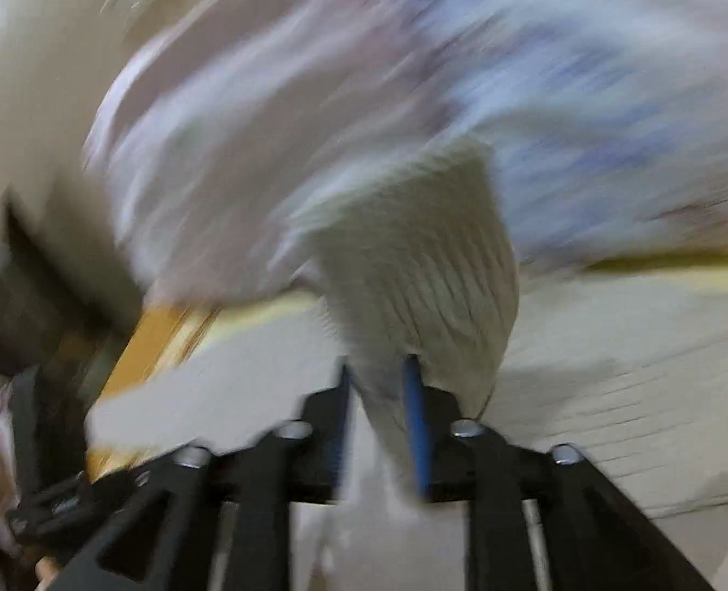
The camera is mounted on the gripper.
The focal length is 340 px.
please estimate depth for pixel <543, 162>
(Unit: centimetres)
Its depth is about 17.8 cm.
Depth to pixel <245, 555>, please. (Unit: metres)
Maybe 0.043 m.
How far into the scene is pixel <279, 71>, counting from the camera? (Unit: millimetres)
Close to 203 mm.
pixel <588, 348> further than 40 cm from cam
No
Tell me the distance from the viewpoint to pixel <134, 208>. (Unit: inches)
13.0 in, roughly.
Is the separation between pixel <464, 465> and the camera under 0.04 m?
No
